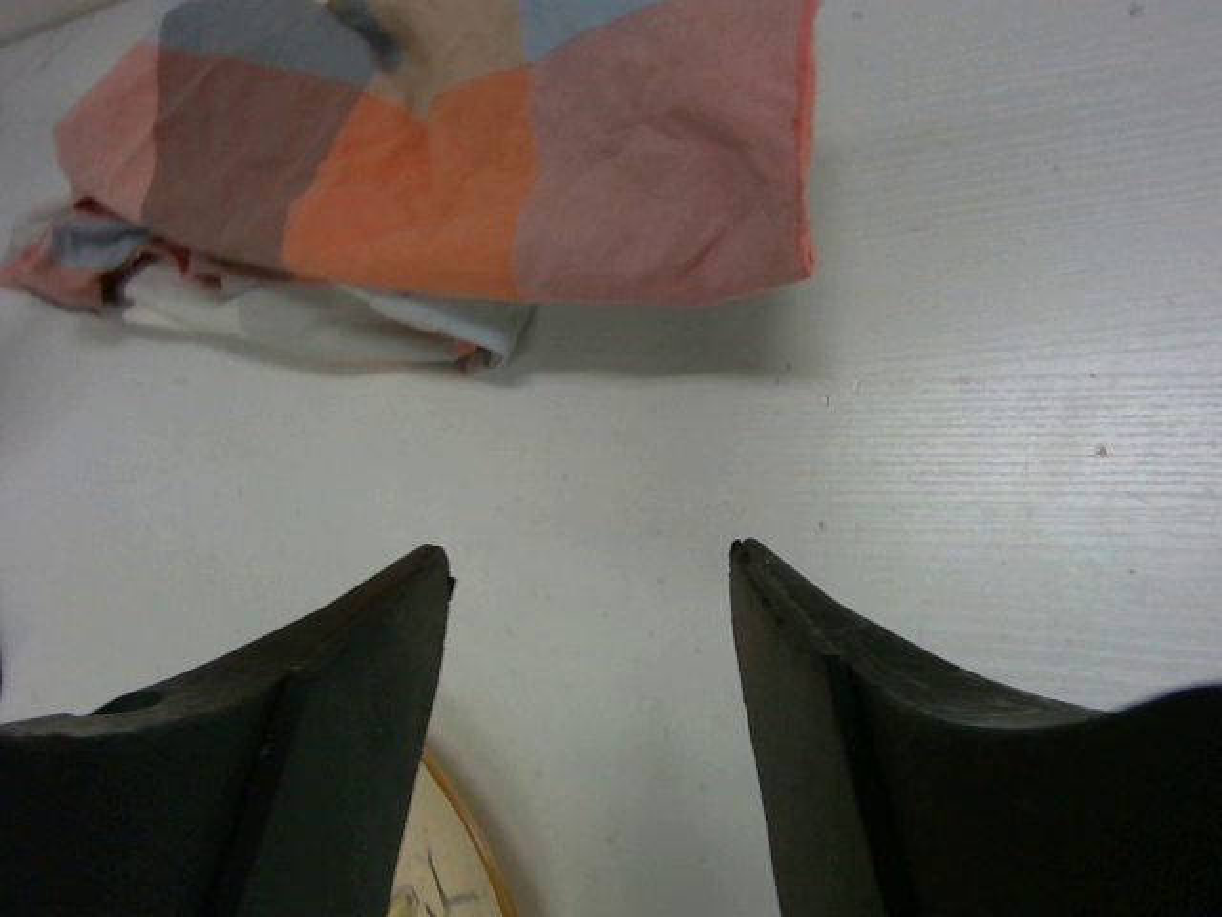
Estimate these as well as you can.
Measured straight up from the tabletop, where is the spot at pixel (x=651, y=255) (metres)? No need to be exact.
roughly 0.06 meters
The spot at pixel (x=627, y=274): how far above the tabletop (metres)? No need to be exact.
roughly 0.06 meters
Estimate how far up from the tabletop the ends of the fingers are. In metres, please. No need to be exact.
roughly 0.12 meters
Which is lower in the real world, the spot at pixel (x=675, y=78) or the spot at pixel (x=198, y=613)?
the spot at pixel (x=198, y=613)
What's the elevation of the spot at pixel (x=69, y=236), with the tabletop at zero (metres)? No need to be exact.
roughly 0.04 meters
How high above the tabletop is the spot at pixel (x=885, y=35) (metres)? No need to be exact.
roughly 0.00 meters
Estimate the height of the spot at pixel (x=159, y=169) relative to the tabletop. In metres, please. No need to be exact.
roughly 0.06 meters
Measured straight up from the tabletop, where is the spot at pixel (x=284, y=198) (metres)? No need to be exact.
roughly 0.06 meters
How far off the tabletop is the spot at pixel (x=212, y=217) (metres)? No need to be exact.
roughly 0.06 meters
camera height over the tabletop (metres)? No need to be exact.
roughly 0.26 meters
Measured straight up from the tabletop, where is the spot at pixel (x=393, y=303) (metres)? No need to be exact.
roughly 0.05 meters
